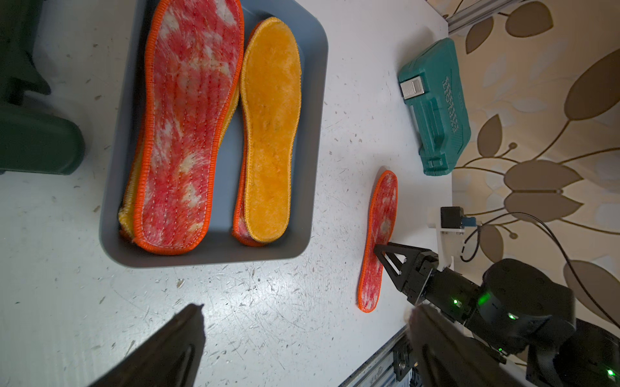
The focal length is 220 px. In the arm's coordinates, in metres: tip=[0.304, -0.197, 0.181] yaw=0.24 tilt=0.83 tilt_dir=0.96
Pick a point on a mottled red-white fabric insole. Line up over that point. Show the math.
Mottled red-white fabric insole: at (382, 214)
Going straight down, the gripper lands at: (215, 256)
Error right in the picture ~ 0.304 m
Error up in the picture ~ 0.025 m
Picture right, in the arm's axes = (cos(yaw), sin(yaw)) = (cos(0.24), sin(0.24)) = (0.971, 0.238)
Picture up, in the arm's axes = (-sin(yaw), cos(yaw)) = (-0.238, 0.971)
Move = error right * picture right + error up * picture up = 0.304 * (0.971, 0.238) + 0.025 * (-0.238, 0.971) = (0.289, 0.097) m
New position = tip + move = (0.304, -0.197) + (0.289, 0.097) = (0.593, -0.100) m
Distance to move = sqrt(0.289**2 + 0.097**2) = 0.305 m
Lined up to begin with (within 0.02 m)? 0.305 >= 0.02, so no
